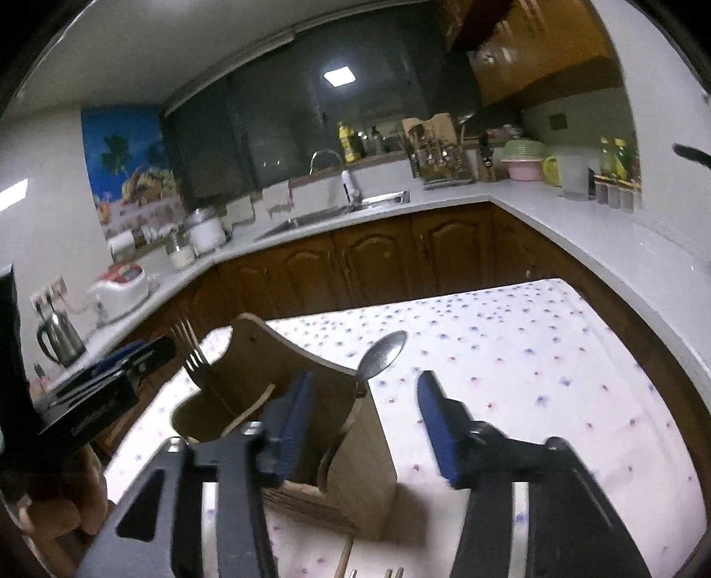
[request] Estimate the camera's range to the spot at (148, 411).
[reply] That's 36.9 cm.
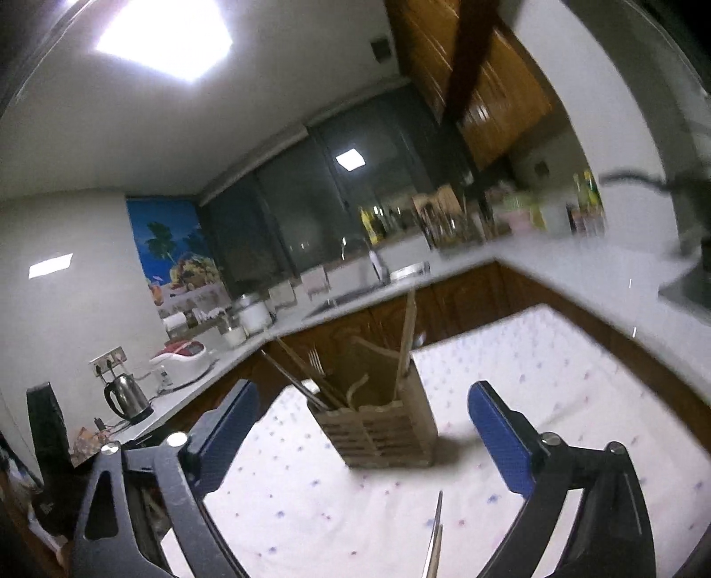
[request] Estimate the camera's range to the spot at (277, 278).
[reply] That's 232.8 cm.
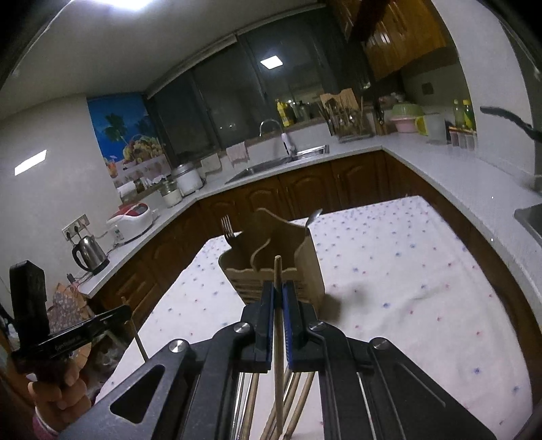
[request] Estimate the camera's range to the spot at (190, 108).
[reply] That's 189.8 cm.
